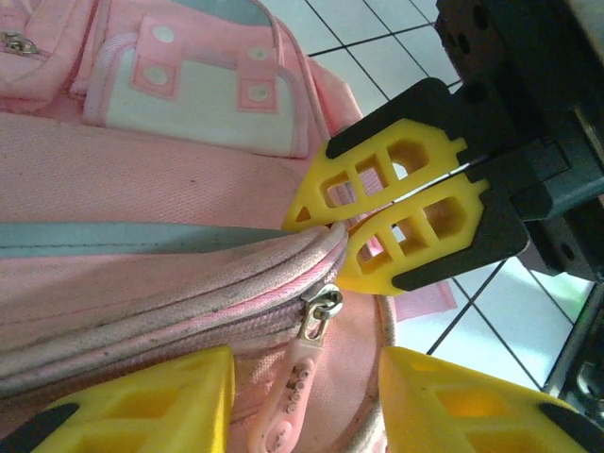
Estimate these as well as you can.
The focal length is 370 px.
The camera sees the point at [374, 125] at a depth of 11 cm.
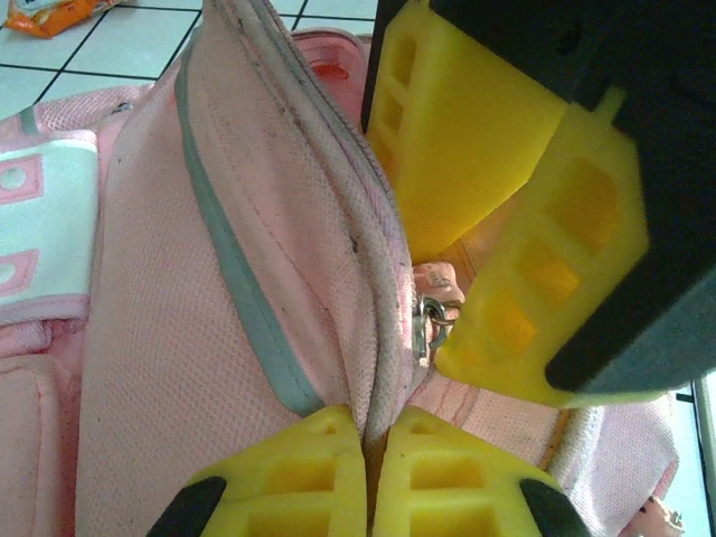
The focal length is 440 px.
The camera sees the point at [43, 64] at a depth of 41 cm.
